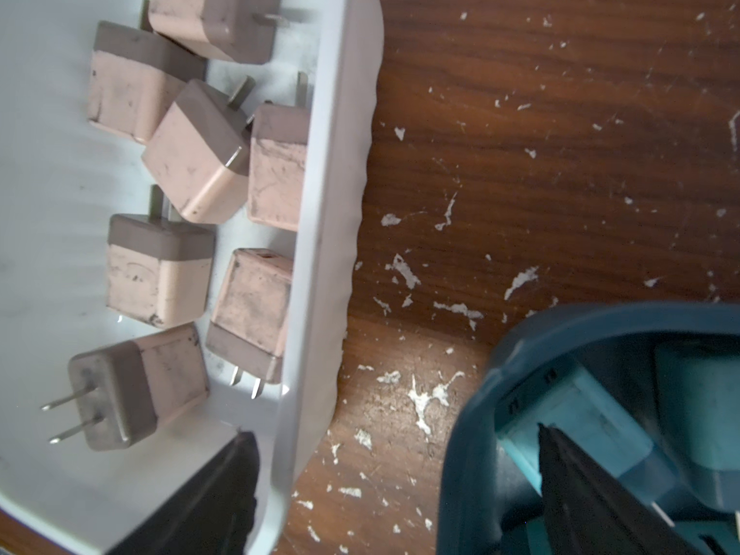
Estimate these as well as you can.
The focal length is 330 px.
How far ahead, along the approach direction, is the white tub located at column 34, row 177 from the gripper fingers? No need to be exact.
About 0.09 m
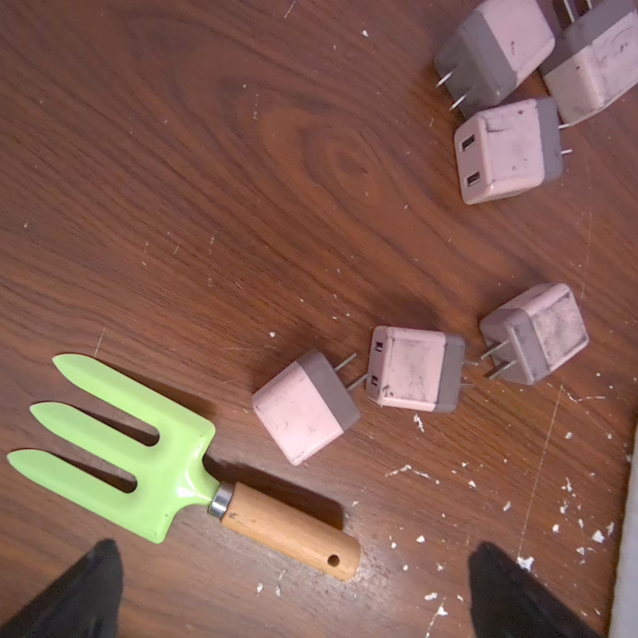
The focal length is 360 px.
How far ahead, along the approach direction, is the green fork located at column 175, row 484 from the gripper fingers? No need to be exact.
About 0.07 m
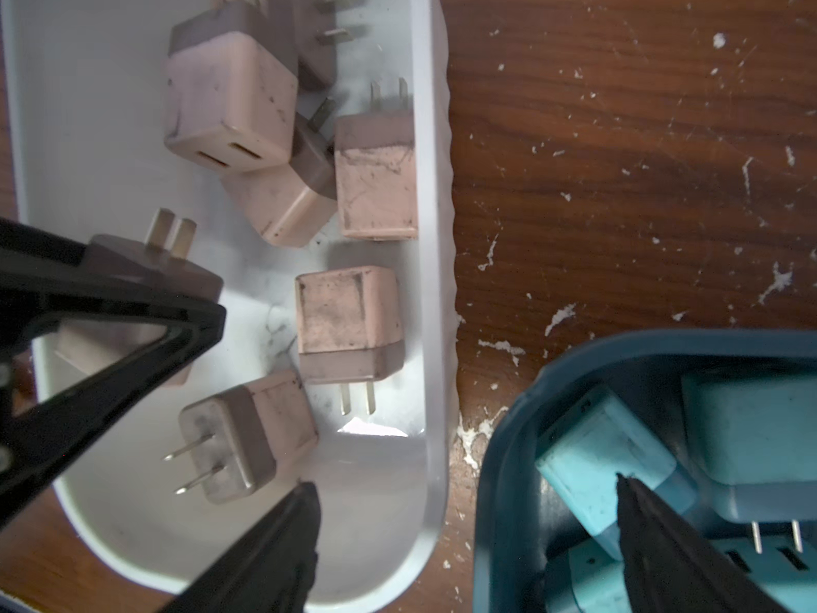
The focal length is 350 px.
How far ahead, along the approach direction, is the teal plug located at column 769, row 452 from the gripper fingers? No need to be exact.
About 0.02 m
